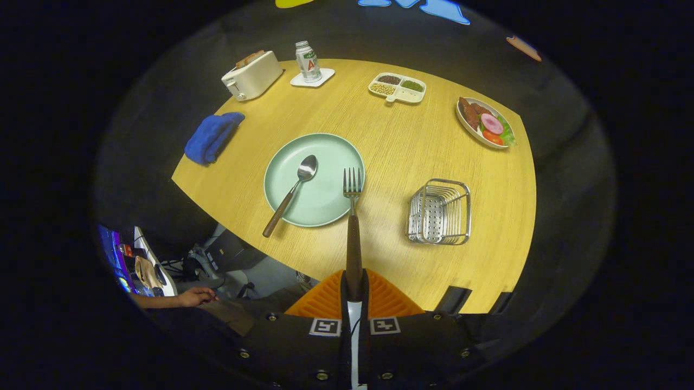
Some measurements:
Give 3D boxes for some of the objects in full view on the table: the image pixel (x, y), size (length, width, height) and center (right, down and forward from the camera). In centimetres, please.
1. metal wire basket: [440, 211]; [14.8, 14.2, 8.8]; [17.7, 2.0, 27.1] cm
2. light green plate: [319, 201]; [22.7, 20.5, 1.7]; [-7.5, -4.8, 35.8] cm

